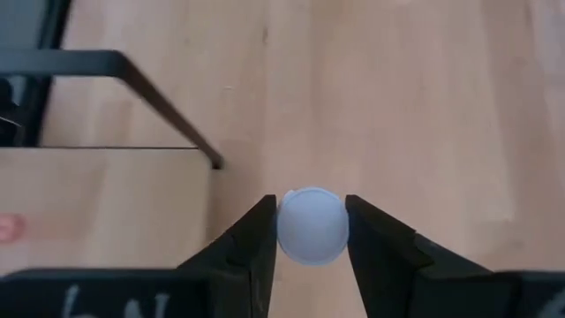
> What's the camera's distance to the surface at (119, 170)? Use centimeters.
23.8cm from the camera.
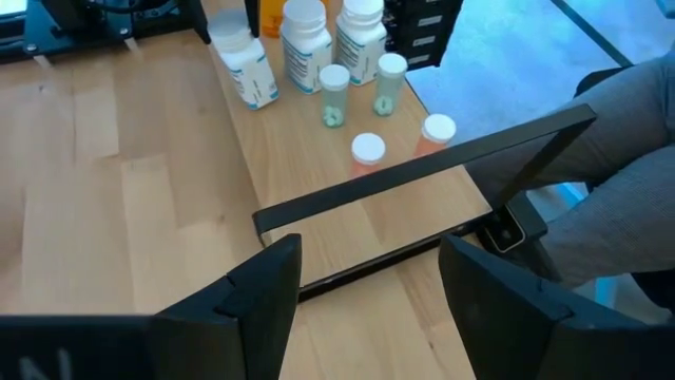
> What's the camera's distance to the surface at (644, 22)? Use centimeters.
182.1cm from the camera.
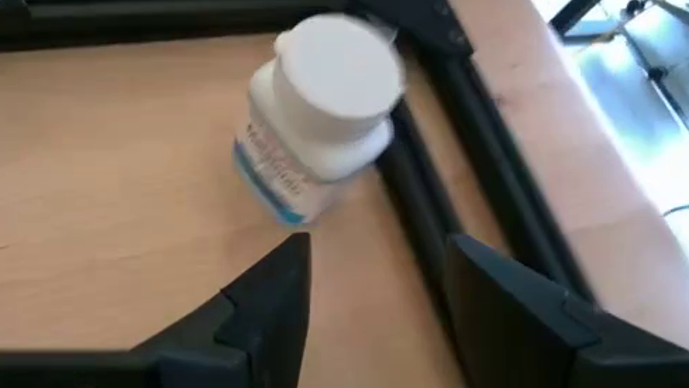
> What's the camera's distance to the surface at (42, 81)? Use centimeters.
19.3cm from the camera.
